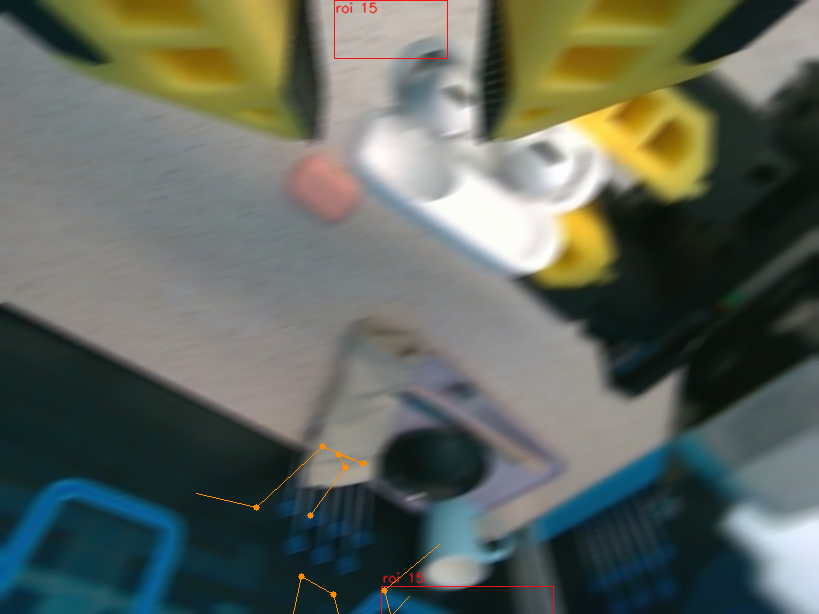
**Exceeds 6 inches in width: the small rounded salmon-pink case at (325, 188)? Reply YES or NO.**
NO

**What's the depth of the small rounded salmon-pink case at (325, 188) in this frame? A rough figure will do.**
Approximately 17 inches

